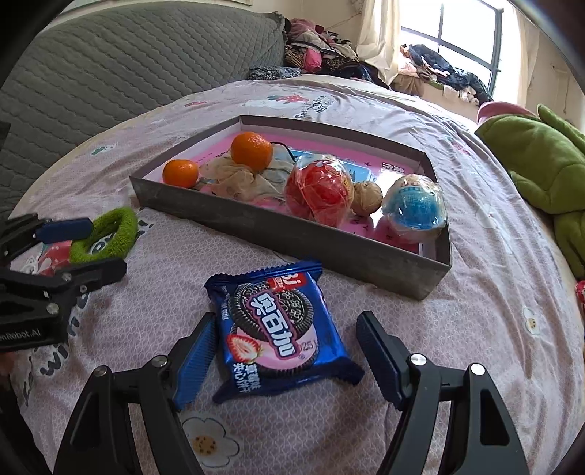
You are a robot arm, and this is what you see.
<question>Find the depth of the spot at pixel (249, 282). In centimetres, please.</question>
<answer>11.3 centimeters.</answer>
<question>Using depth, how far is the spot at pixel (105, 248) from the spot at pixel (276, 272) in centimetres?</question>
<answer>14.0 centimeters.</answer>
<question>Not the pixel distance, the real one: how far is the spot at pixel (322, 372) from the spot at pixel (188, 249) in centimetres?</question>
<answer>12.5 centimeters.</answer>
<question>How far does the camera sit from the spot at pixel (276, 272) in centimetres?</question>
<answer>11.8 centimeters.</answer>
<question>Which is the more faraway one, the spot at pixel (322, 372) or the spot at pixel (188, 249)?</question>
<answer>The spot at pixel (188, 249).</answer>
